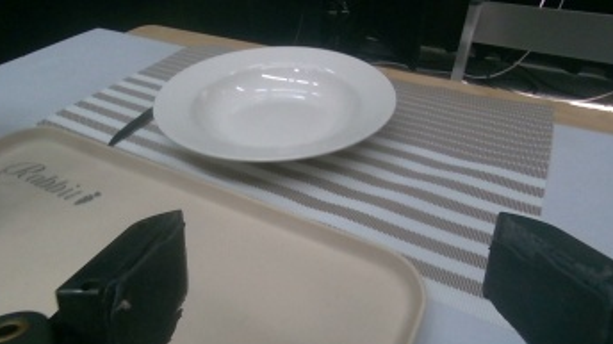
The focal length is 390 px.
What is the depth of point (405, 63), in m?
1.751
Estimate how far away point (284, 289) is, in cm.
23.0
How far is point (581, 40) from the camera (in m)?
1.346
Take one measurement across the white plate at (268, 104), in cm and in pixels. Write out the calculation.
Actual size ≈ 20.6 cm
Edge pixels: (155, 105), (394, 105)
Size in pixels = 394 - 155 = 239 px
